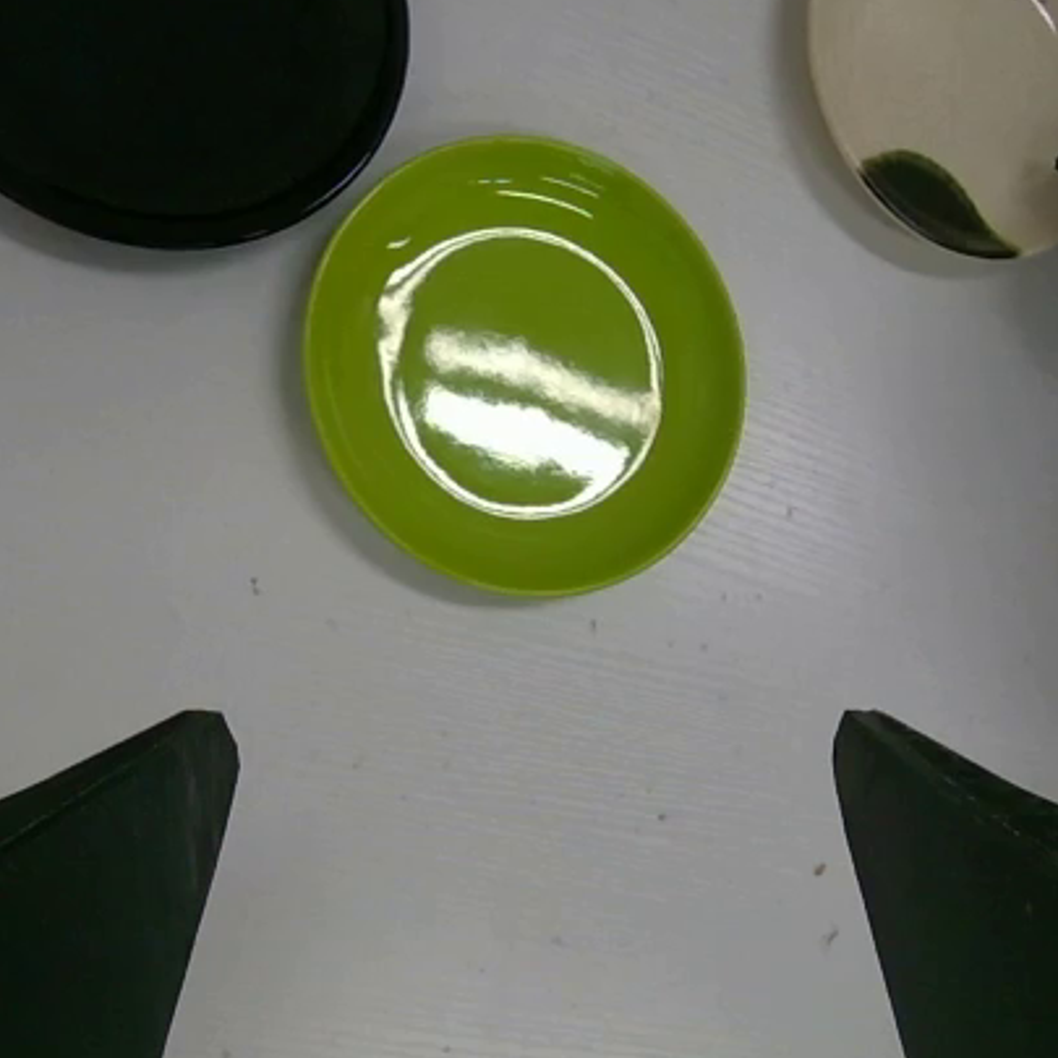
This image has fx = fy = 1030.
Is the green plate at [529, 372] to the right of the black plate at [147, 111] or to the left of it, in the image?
right
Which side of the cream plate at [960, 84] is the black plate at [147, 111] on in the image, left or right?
left
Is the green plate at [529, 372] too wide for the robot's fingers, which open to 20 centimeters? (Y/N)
N
